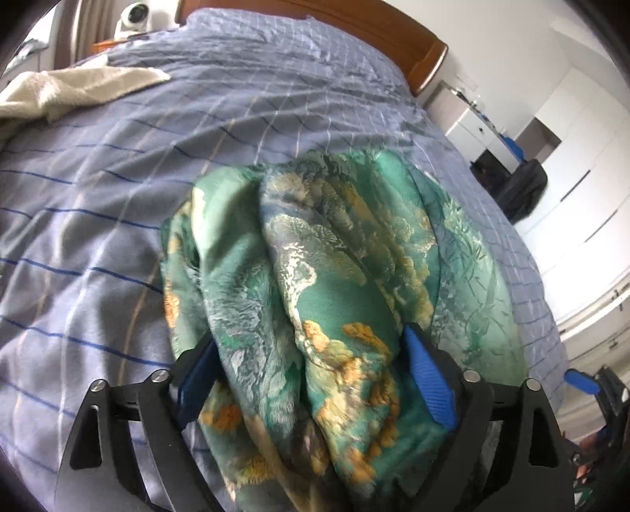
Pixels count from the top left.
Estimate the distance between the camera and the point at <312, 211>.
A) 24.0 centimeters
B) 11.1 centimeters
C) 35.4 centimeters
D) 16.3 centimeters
B

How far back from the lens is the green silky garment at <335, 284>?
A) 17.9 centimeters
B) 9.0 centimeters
B

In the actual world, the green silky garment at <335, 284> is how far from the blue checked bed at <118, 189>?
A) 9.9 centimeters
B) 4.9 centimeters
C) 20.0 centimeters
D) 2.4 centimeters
C

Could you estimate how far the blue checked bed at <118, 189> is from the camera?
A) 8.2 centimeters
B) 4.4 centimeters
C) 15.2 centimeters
C

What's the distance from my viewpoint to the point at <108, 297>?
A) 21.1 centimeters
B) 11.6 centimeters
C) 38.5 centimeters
B

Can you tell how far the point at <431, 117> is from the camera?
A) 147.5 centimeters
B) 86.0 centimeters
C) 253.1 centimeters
A

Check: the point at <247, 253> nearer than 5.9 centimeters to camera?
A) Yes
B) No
B

